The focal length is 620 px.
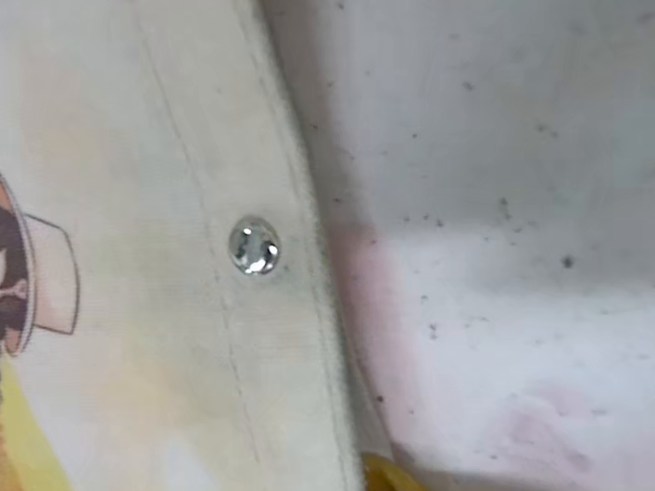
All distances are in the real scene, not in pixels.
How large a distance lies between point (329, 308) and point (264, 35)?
0.174ft

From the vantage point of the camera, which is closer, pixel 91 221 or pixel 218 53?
pixel 218 53

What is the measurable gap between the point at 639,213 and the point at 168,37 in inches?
3.73

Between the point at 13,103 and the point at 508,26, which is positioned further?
the point at 13,103

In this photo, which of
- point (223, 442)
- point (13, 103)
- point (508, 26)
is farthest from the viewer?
point (223, 442)

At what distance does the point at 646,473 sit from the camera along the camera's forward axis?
138 mm

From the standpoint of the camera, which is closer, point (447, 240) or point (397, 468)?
point (447, 240)

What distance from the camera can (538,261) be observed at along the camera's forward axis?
127 mm

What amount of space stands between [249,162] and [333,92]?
22 millimetres

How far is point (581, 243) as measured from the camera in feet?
0.405

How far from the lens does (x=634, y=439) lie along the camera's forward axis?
0.136 m

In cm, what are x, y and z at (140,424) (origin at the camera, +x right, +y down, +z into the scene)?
(-5.1, 4.5, 17.0)

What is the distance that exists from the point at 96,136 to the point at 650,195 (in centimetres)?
11.3

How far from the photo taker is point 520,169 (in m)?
0.121

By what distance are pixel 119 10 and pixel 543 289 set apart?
0.100m

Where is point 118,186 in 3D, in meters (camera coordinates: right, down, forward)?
(-0.048, -0.013, 0.141)

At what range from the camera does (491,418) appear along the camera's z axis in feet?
0.473

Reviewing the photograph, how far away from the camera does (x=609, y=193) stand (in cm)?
11.8

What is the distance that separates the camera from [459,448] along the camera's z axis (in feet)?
0.493

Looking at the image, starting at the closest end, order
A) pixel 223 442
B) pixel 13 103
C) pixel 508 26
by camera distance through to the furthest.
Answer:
pixel 508 26 → pixel 13 103 → pixel 223 442

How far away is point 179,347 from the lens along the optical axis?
0.155 m

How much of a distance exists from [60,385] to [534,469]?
12.5 cm

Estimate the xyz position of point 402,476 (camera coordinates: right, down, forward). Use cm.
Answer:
(1.8, 5.2, 15.4)
